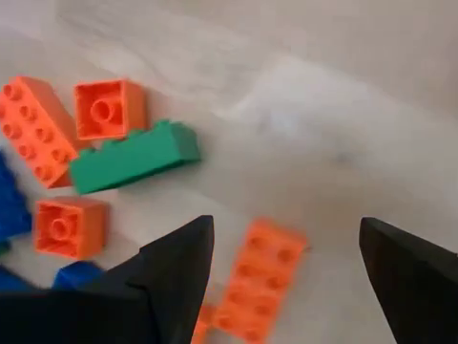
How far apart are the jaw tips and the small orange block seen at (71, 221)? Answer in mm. 143 mm
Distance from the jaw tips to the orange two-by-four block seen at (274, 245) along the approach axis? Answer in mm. 44 mm
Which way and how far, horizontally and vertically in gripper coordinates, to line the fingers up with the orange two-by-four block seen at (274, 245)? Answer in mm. 5 mm left and 37 mm down
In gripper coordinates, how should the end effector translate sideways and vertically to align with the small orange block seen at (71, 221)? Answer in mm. 124 mm left and 34 mm down
